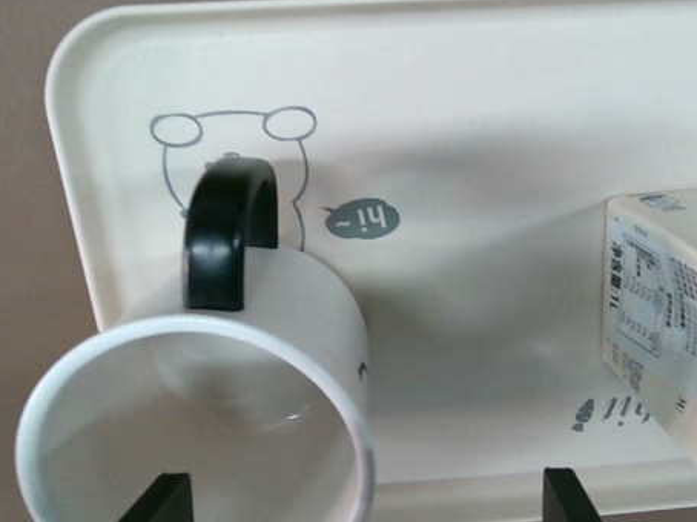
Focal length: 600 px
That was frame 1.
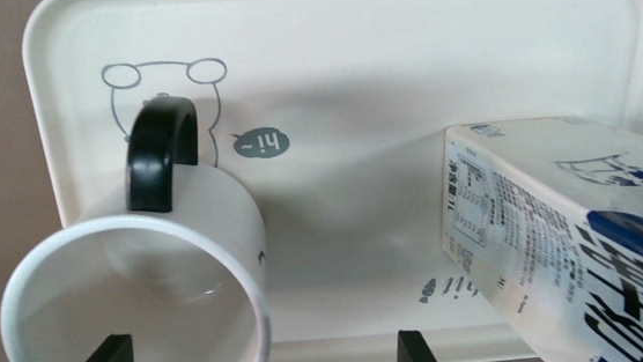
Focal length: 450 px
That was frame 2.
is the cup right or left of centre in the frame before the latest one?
Left.

